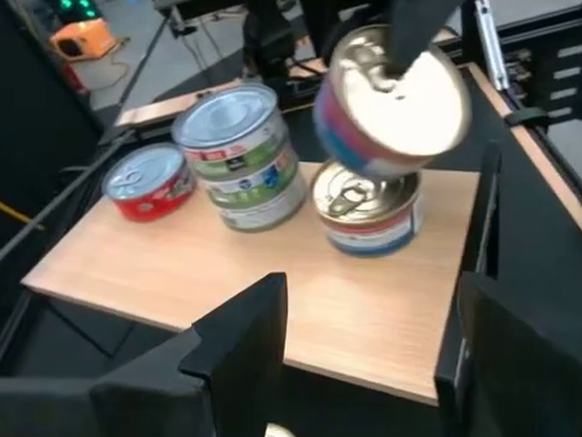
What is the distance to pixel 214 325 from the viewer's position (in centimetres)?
7.7

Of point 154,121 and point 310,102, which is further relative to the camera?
point 154,121

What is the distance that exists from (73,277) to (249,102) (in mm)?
231

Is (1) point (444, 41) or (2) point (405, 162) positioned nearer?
(2) point (405, 162)

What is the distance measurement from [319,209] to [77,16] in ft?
18.81

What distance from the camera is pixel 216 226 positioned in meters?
0.40

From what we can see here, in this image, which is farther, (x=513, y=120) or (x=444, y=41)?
(x=444, y=41)

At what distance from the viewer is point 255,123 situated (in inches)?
12.55

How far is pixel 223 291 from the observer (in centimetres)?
33.9

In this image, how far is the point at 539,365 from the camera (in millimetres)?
66

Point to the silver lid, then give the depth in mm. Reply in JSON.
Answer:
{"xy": [413, 107], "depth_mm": 242}

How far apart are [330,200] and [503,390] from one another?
24.2 centimetres

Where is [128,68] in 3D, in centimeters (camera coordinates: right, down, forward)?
(-144.4, -133.7, 391.9)

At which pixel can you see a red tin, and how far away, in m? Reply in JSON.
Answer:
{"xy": [146, 180], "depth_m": 0.430}

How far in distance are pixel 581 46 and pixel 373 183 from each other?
673 mm

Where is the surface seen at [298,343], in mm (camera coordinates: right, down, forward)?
(6, 85, 285)

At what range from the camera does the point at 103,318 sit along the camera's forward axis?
56.8cm

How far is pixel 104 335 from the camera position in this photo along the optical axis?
54.8cm

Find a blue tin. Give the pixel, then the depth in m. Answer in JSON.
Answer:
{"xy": [366, 213], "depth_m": 0.297}

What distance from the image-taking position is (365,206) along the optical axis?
302 mm
